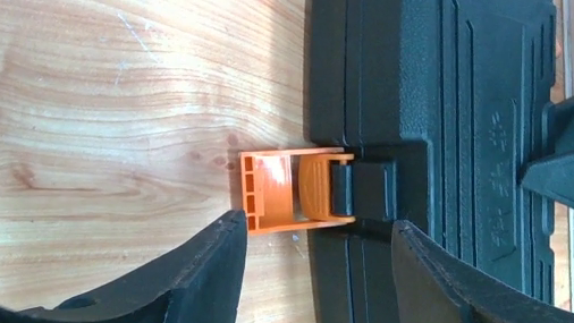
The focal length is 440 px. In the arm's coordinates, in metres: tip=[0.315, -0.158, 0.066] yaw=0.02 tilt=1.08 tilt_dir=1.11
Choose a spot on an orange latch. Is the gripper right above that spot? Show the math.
Orange latch: pixel (276, 207)
Going straight down, the gripper lands at: (231, 215)
Error right in the picture ≈ 0.018 m
Error up in the picture ≈ 0.004 m
Picture right, in the arm's axes = (cos(yaw), sin(yaw)) = (cos(0.02), sin(0.02)) = (1.000, 0.020)
Picture up, in the arm's axes = (-sin(yaw), cos(yaw)) = (-0.020, 1.000)
Move = error right × picture right + error up × picture up = 0.018 × (1.000, 0.020) + 0.004 × (-0.020, 1.000) = (0.018, 0.004) m
Target = tip + move = (0.315, -0.158) + (0.018, 0.004) = (0.333, -0.154) m
Distance to move = √(0.018² + 0.004²) = 0.018 m
Lined up (within 0.02 m)? 0.018 < 0.02, so yes
